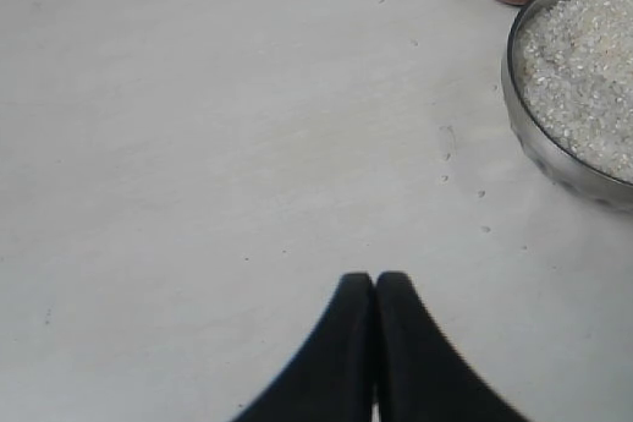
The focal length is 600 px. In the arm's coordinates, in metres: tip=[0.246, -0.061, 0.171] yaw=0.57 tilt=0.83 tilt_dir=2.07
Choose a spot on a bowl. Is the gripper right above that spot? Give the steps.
Bowl: pixel (582, 179)
Going straight down, the gripper lands at: (341, 402)
Offset right in the image ≈ 0.110 m
Offset up in the image ≈ 0.094 m
Image right, in the arm's axes = (cos(yaw), sin(yaw)) = (cos(0.57), sin(0.57)) = (0.842, 0.540)
Image up, in the arm's axes = (-sin(yaw), cos(yaw)) = (-0.540, 0.842)
Move = offset right × image right + offset up × image up = 0.110 × (0.842, 0.540) + 0.094 × (-0.540, 0.842) = (0.042, 0.139) m
Target = tip + move = (0.246, -0.061) + (0.042, 0.139) = (0.288, 0.078) m
Distance to move = √(0.042² + 0.139²) = 0.145 m
Lined up (within 0.02 m)? 0.145 ≥ 0.02, so no
